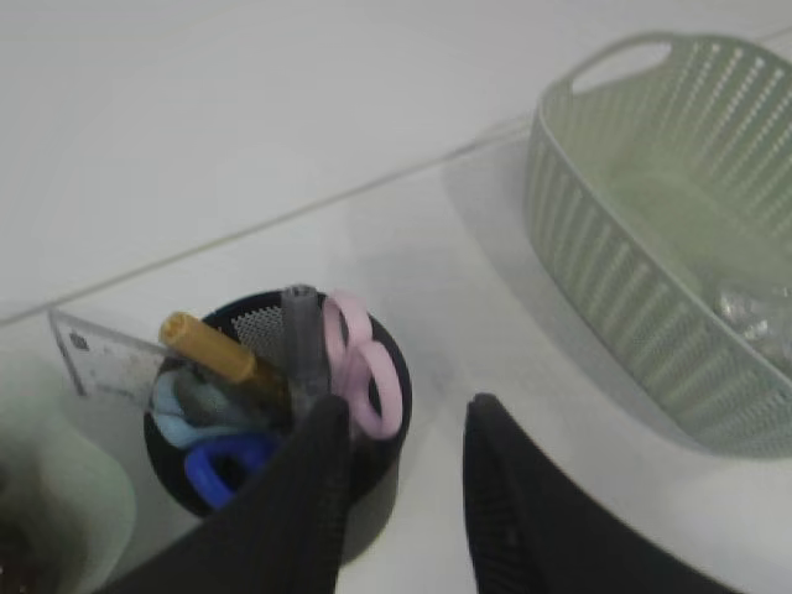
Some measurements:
Prompt: If something struck the basket at (618, 248) on its right as seen in the photo, would the basket at (618, 248) move toward the edge or the middle of the frame? Answer in JSON.
Response: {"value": "the middle"}

Prompt: Is a rightward sweep from the image centre the one that risks meeting the basket at (618, 248)? Answer in JSON.
Response: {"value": "yes"}

Prompt: Which half of the frame is the worse place to drop a tool that must not touch the orange-capped stick at (210, 354), left or right? Answer in JSON.
Response: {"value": "left"}

